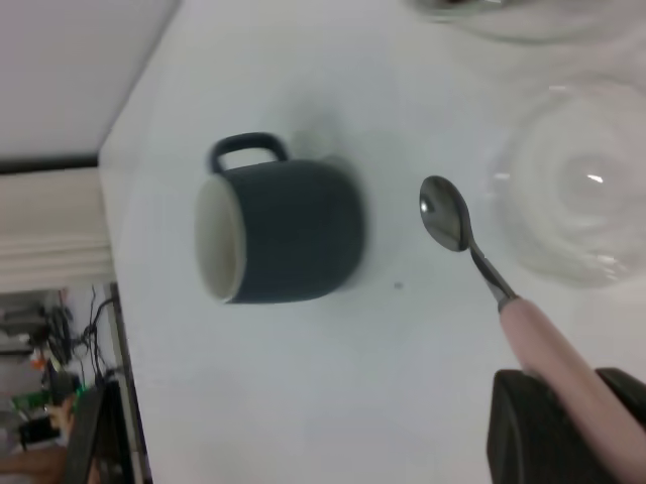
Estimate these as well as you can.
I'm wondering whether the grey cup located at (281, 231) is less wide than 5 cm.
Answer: no
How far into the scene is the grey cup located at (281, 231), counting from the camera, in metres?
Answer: 0.351 m.
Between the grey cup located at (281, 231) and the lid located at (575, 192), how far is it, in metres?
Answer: Best guess: 0.158 m.
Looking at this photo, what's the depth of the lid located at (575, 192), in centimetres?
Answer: Maybe 26.1 cm.
